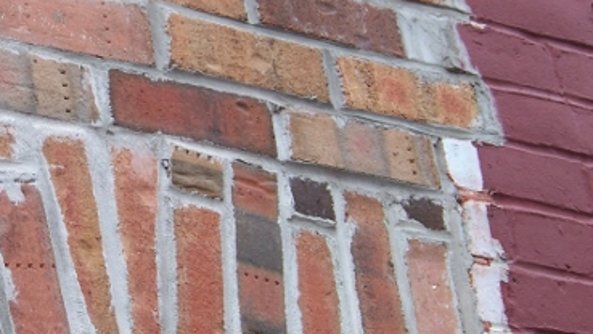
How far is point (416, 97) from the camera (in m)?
2.62
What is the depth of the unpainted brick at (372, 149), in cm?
264.6
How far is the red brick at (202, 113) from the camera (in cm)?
252.3
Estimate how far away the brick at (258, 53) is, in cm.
253.9
